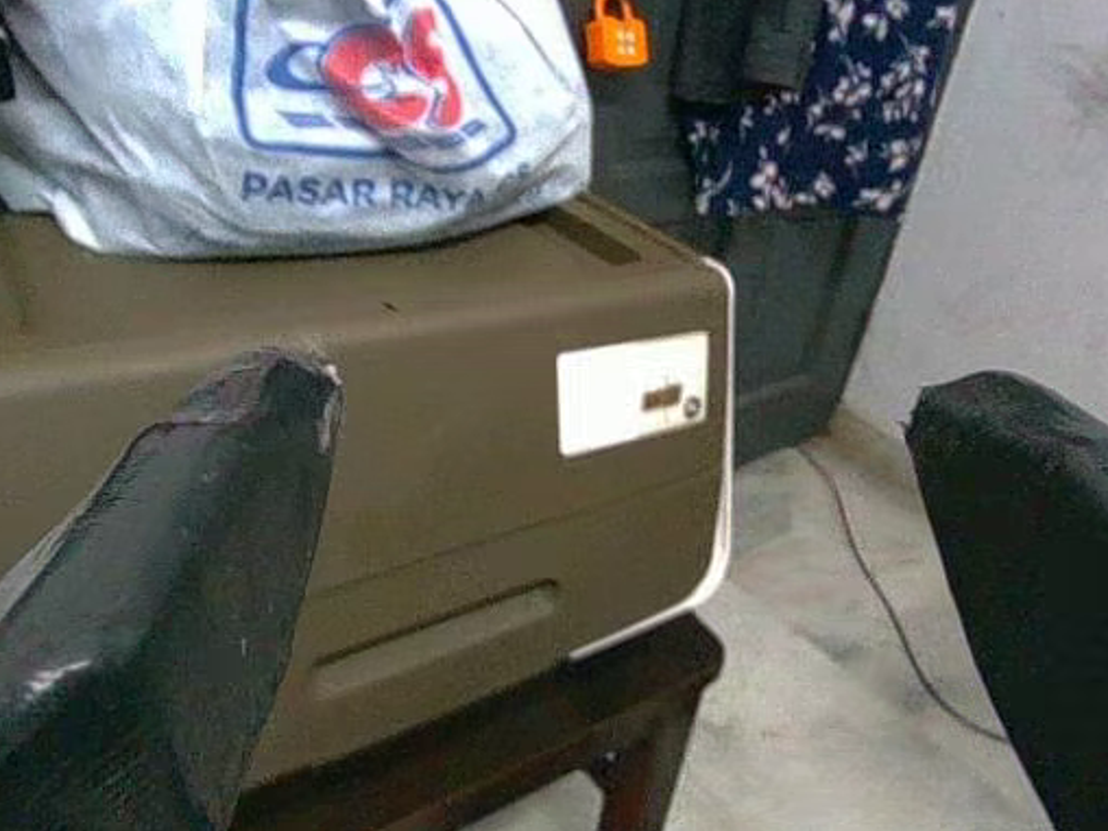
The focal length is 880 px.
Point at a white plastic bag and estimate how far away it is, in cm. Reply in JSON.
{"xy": [275, 51], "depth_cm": 41.9}
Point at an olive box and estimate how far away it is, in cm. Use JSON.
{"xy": [437, 435], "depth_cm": 39.5}
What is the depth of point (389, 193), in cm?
45.6
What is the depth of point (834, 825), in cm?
95.1
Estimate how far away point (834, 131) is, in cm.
115.6
